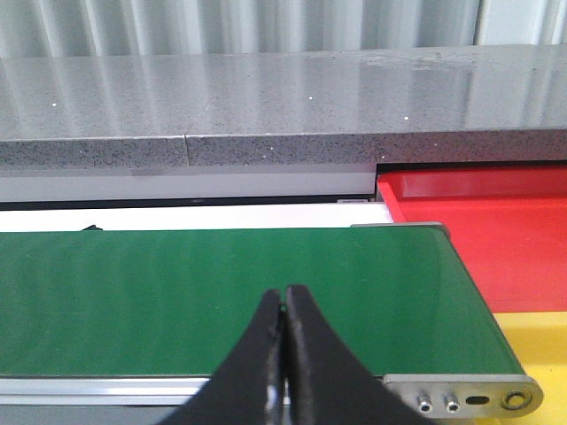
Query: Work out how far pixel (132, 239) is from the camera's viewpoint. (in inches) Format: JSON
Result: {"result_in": 13.9}
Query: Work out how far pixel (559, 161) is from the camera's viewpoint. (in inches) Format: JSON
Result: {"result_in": 20.1}
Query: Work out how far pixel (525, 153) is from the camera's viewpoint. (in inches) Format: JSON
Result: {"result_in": 19.6}
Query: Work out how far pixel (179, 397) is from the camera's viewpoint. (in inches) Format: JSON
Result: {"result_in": 9.2}
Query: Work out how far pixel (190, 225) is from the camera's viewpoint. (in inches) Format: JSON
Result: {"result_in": 20.1}
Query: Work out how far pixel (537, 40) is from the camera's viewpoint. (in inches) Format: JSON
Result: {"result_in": 38.4}
